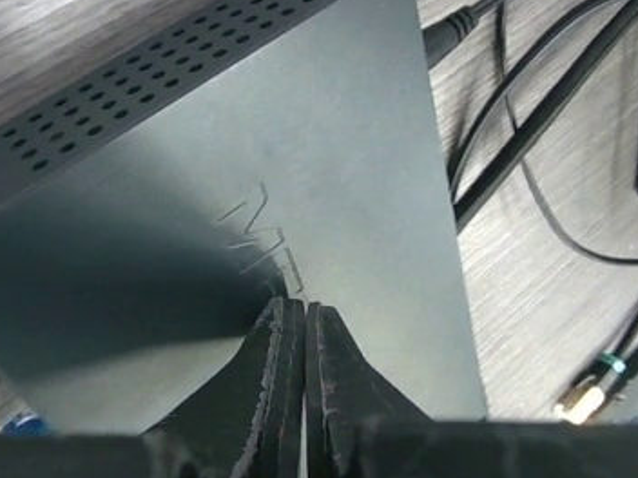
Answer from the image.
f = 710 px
| the plug seen at 450,24 z-depth | 160mm |
| the spot at pixel 379,171 distance from viewpoint | 149mm |
| the spot at pixel 615,306 depth estimate | 371mm |
| range to the spot at pixel 238,328 | 144mm |
| the spot at pixel 497,265 depth value | 264mm |
| closer to viewer the spot at pixel 232,75 vs the spot at pixel 379,196 | the spot at pixel 232,75 |
